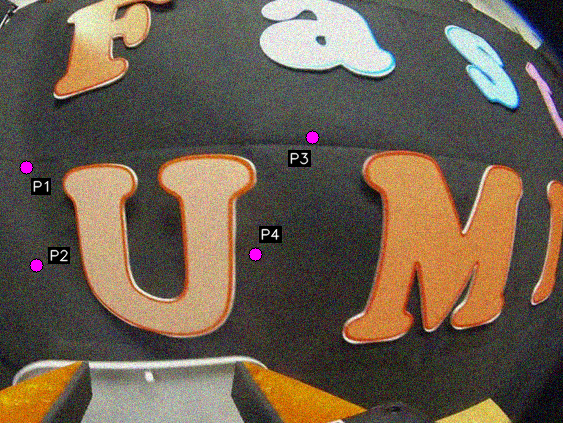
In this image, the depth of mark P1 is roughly 39.1 centimeters.
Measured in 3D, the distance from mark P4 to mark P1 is 46.1 centimeters.
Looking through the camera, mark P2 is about 37.8 centimeters away.
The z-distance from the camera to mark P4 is 42.8 centimeters.
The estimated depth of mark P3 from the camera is 44.5 centimeters.
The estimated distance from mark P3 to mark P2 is 53.5 centimeters.
